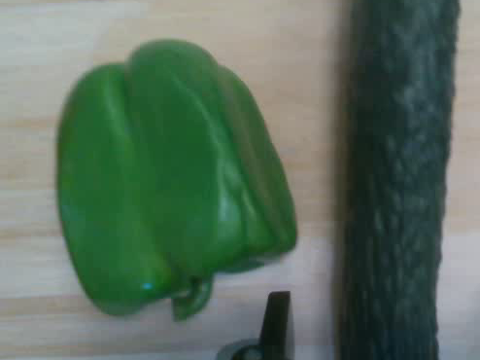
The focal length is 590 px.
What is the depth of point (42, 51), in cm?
24.5
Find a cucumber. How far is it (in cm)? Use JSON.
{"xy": [399, 165], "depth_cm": 19.8}
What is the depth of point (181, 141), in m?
0.187
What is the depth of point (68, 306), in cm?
23.8
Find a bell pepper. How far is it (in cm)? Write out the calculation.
Location: (166, 176)
Edge pixels: (116, 63), (209, 297)
Apparent size = sqrt((209 - 116)^2 + (297 - 63)^2) = 252 px
Physical size: about 8.8 cm
Distance from the camera = focal length * physical size / apparent size = 590 * 8.8 / 252 = 20.6 cm
